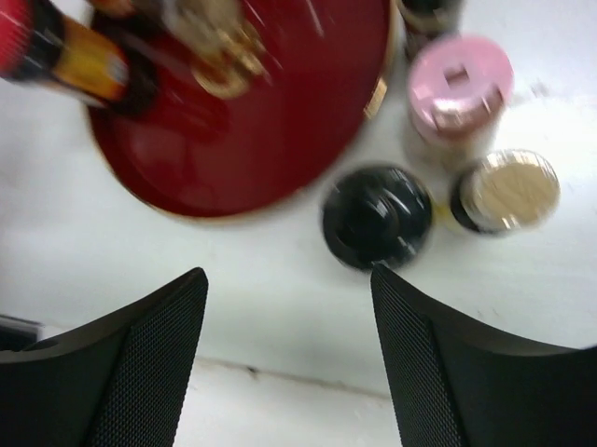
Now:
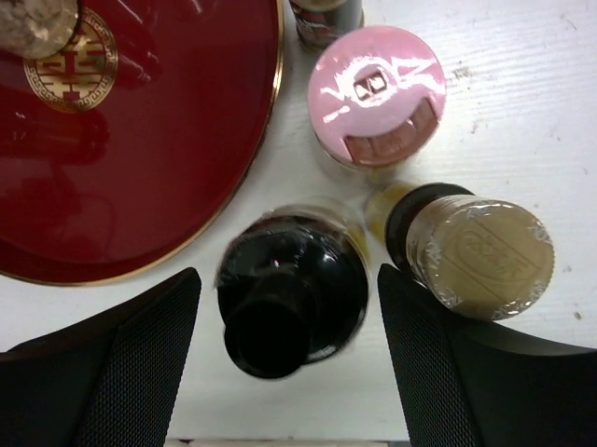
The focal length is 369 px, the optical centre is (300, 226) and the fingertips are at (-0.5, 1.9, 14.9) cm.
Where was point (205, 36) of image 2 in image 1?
[324, 53]
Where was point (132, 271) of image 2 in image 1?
[234, 214]
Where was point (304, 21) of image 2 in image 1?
[411, 35]
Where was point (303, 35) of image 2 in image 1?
[408, 51]
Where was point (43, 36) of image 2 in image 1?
[210, 38]
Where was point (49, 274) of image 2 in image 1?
[177, 209]
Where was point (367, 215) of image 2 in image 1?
[440, 202]
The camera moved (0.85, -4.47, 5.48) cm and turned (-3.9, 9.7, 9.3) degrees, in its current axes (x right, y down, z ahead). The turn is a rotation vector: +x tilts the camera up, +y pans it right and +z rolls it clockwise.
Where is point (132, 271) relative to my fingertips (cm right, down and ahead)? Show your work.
Same point in image 1: (234, 214)
Lens distortion: small
Without the rotation = (234, 214) rotated by (3.9, -9.7, -9.3) degrees = (163, 204)
Shift in y = 204 - 271 = -67 px
Pixels from centre = 204 - 226 = -22 px
Depth = (focal length × move down - pixels from centre × move ahead) / shift = (369 × (-4.47) - (-22) × 5.48) / (-67) = (-1649.43 - (-120.56)) / (-67) = -1528.87 / (-67) = 22.8 cm
Right of the camera = (x - centre x) × depth / focal length = (132 - 300) × 22.8 / 369 = -10.4 cm
Down from the camera = (y - centre y) × depth / focal length = (271 - 226) × 22.8 / 369 = 2.8 cm
Offset = (right, down, depth) - fingertips = (-10.4, 2.8, 22.8) - (-0.5, 1.9, 14.9) = (-9.9, 0.9, 7.9) cm
If I closed now, would that point be between the fingertips? no
